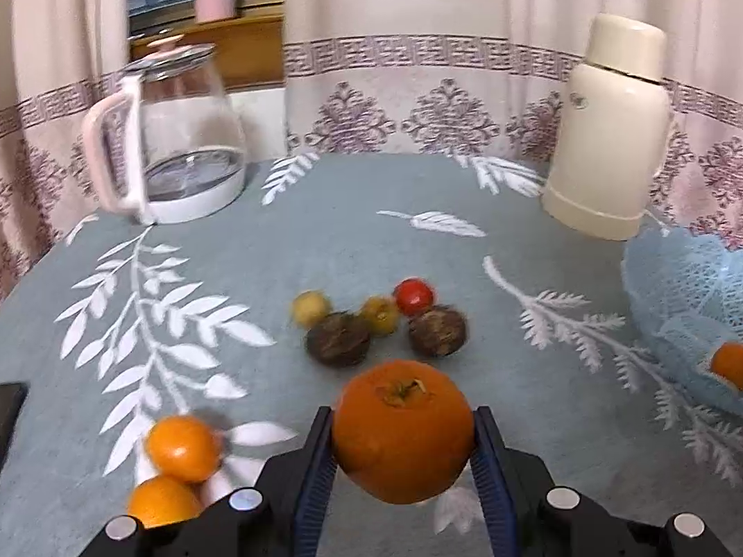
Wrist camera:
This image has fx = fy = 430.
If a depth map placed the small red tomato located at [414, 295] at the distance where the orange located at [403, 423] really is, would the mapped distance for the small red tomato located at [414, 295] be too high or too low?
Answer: too low
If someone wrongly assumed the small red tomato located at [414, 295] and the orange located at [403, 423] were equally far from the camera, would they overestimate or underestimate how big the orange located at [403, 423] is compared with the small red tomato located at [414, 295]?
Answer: overestimate
